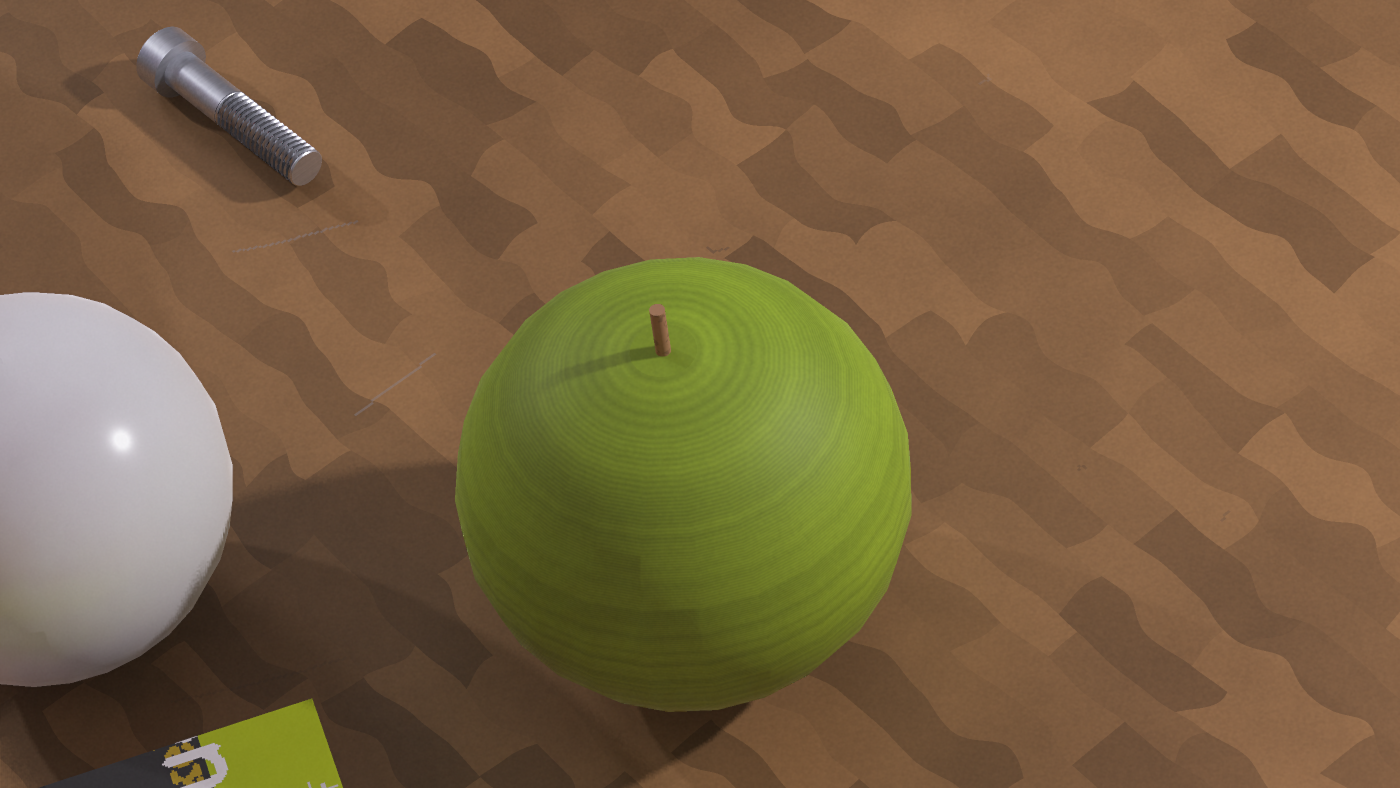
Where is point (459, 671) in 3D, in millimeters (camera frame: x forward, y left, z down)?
(754, 41, 48)

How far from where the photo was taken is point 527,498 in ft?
2.304

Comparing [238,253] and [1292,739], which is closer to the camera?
[1292,739]

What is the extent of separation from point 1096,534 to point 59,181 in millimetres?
214

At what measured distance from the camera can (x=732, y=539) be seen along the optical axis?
0.694 m

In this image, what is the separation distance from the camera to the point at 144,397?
72.4 cm

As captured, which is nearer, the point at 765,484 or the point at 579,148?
the point at 765,484

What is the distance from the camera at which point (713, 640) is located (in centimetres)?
70.2

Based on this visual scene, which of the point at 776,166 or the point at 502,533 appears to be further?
the point at 776,166

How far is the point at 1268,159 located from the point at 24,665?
248 millimetres

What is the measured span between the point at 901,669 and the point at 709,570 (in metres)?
0.063

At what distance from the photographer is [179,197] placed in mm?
829

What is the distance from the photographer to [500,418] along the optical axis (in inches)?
27.97

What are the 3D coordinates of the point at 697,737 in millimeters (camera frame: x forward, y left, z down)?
(740, 0, 58)

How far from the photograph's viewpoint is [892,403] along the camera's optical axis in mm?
721

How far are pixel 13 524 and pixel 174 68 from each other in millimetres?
151

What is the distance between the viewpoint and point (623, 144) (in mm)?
827
